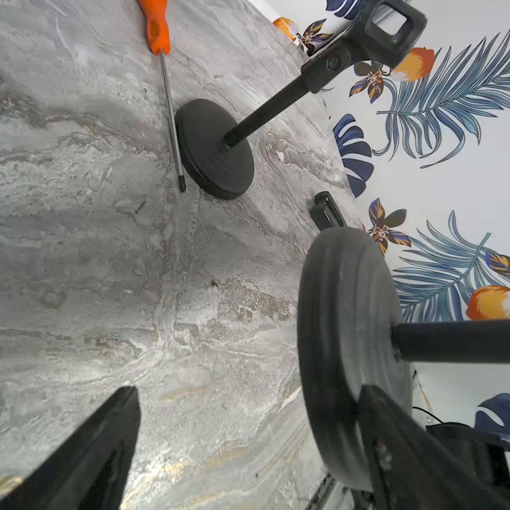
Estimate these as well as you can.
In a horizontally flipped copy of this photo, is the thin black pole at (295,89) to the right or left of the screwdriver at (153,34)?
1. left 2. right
1. left
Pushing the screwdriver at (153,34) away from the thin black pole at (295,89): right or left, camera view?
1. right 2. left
2. left
